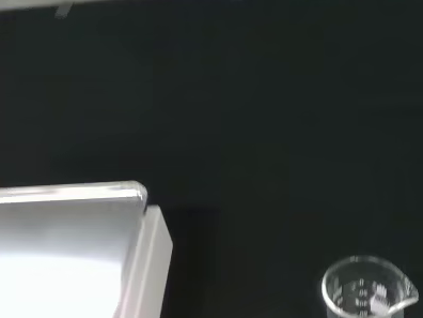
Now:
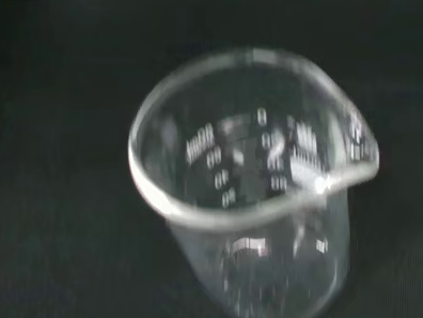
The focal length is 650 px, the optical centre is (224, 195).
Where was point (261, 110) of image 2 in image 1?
[362, 281]
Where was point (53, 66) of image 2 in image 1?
[227, 263]
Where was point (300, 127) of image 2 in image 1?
[379, 286]
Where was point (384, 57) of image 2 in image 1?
[399, 255]
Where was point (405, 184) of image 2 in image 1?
[420, 315]
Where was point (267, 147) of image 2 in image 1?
[362, 297]
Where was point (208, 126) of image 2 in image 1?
[341, 288]
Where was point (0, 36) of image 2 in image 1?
[192, 248]
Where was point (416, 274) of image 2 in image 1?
out of view
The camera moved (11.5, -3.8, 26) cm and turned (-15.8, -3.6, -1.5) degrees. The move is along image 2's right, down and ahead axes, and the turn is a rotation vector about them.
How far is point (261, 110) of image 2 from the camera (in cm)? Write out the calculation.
Same point in image 1: (362, 281)
Lens distortion: small
Without the rotation = (362, 281) rotated by (15.8, 3.6, 1.5) degrees = (406, 105)
Parallax in x = 406 - 261 = 145 px
Pixels from centre = 406 - 224 = 182 px
Depth = (focal length · move right - pixels from centre · move ahead) / parallax = (650 · 11.5 - 182 · 26) / 145 = (7475 - 4732) / 145 = 2743 / 145 = 18.9 cm
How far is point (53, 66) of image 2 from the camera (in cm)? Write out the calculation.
Same point in image 1: (227, 263)
Lens distortion: small
Without the rotation = (227, 263) rotated by (15.8, 3.6, 1.5) degrees = (269, 83)
Parallax in x = 269 - 53 = 216 px
Pixels from centre = 269 - 224 = 45 px
Depth = (focal length · move right - pixels from centre · move ahead) / parallax = (650 · 11.5 - 45 · 26) / 216 = (7475 - 1170) / 216 = 6305 / 216 = 29.2 cm
